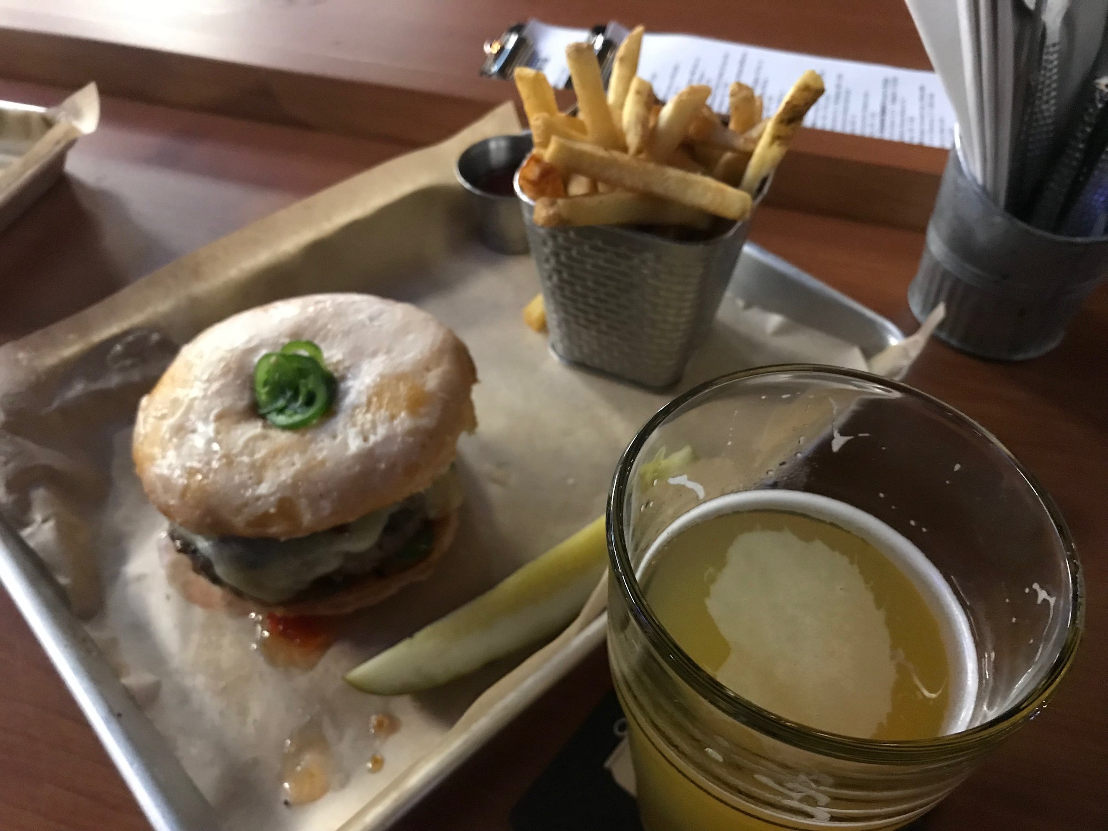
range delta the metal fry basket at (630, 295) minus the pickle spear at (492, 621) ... 5.8 cm
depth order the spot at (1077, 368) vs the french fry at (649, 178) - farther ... the spot at (1077, 368)
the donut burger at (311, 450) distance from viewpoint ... 31.3 cm
